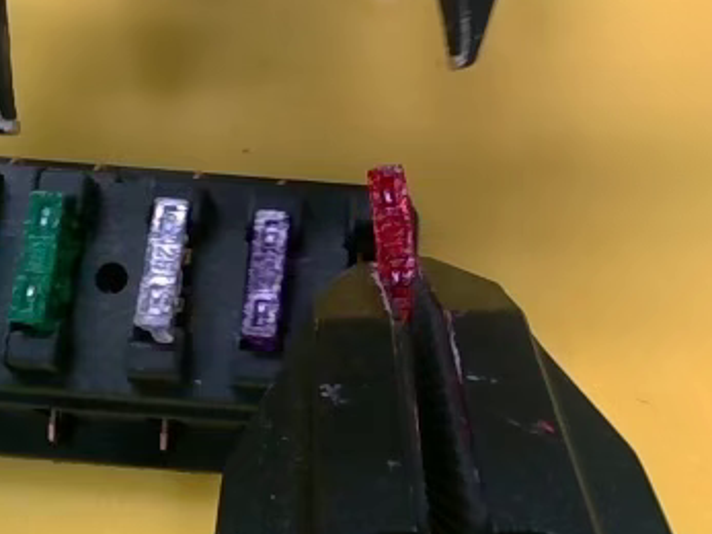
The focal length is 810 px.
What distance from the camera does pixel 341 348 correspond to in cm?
7.3

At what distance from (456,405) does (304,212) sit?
0.182 feet

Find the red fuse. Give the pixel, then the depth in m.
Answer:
[386,222], 0.104 m

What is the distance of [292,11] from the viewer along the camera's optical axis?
162 millimetres

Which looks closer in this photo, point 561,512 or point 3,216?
point 561,512

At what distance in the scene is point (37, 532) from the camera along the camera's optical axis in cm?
13.2

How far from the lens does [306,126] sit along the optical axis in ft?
0.509

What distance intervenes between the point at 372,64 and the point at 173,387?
0.080m

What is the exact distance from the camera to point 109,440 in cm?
12.7

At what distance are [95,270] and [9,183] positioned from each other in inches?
0.79

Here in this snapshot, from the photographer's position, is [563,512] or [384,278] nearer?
[563,512]

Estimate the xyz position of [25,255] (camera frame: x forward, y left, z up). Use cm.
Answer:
(10.9, 4.6, 0.2)

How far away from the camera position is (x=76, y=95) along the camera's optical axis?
152mm

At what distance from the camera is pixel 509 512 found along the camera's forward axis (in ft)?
0.201

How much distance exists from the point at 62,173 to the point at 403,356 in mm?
66

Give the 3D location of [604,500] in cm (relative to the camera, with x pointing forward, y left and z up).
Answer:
(6.5, -1.9, -1.8)

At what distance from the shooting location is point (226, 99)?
6.10 inches
